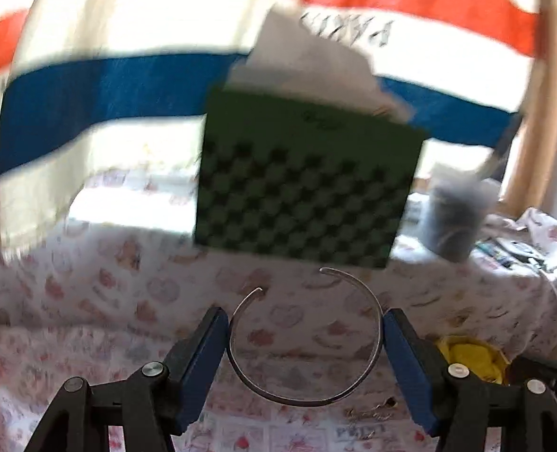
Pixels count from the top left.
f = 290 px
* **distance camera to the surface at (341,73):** 0.195 meters.
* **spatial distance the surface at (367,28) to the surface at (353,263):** 0.254 meters.
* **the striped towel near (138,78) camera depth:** 0.202 meters.
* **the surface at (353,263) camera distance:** 0.248 meters.
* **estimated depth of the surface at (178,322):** 0.292 meters.
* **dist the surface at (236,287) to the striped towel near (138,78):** 0.215 meters.
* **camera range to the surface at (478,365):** 0.270 meters.
